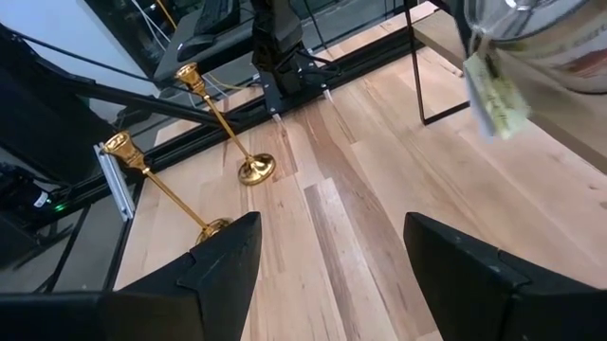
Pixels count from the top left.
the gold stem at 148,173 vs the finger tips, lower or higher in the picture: Higher
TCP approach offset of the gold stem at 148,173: 22.0 cm
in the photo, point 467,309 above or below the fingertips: Below
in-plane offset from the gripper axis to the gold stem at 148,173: Left: 19.0 cm, then down: 6.7 cm
